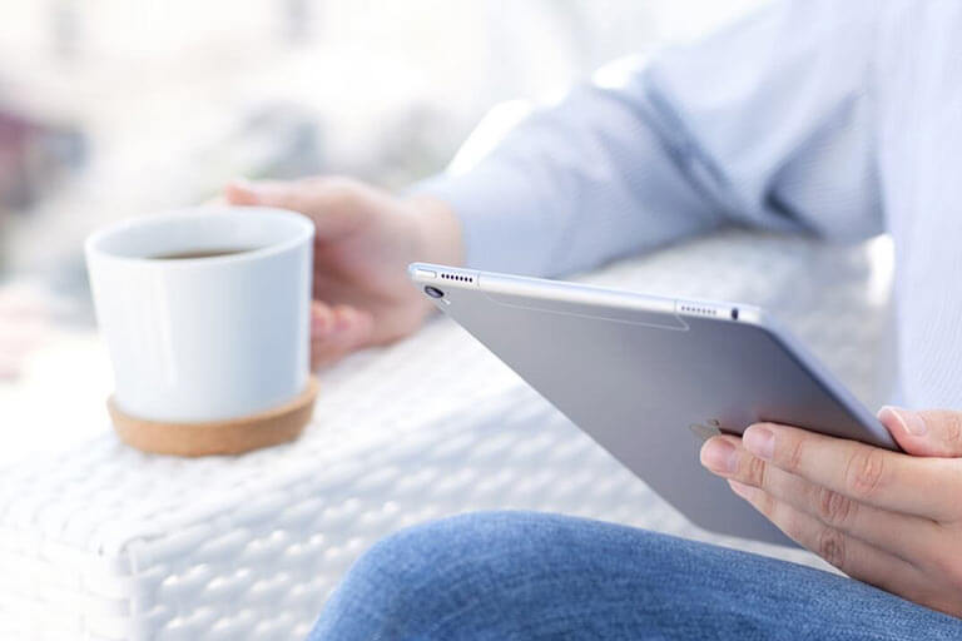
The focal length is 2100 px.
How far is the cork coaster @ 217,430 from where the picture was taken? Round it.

About 92 centimeters

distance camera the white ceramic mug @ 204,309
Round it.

About 89 centimeters

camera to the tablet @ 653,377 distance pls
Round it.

About 80 centimeters

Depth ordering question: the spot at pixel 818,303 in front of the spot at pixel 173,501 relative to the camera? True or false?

False

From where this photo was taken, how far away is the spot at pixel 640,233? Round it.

About 117 centimeters

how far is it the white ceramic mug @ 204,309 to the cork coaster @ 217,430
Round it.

About 6 centimeters

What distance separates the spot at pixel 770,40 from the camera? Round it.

About 115 centimeters

